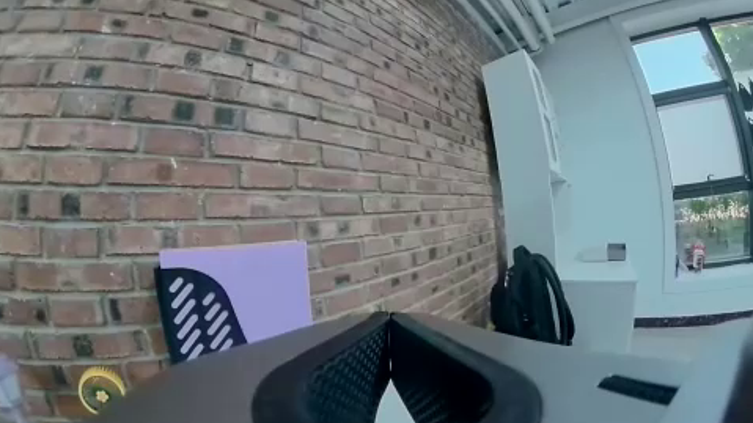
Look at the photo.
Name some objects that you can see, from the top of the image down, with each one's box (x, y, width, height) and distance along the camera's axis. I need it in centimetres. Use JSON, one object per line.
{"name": "purple board", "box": [157, 242, 156, 120], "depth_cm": 28.8}
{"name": "black backpack", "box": [490, 245, 85, 101], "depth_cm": 71.9}

